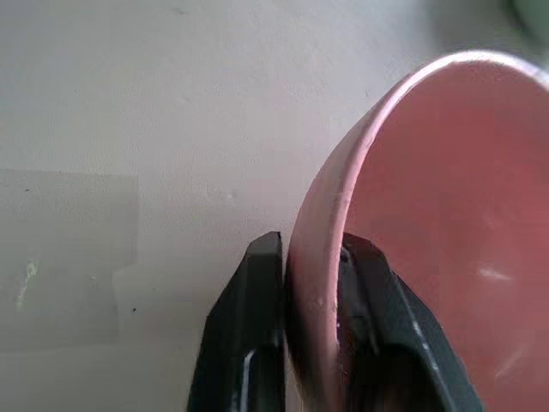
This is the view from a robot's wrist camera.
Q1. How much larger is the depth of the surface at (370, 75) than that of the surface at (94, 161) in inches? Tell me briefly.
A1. 2.5 in farther.

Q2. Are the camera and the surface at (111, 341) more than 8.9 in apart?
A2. no

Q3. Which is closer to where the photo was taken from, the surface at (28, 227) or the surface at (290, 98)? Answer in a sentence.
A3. The surface at (28, 227) is nearer the lens.

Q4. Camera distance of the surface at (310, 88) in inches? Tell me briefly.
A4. Roughly 6.5 in.

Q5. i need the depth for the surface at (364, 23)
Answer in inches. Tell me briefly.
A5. About 7.5 in.

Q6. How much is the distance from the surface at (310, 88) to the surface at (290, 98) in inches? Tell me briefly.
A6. Just about 0.5 in.

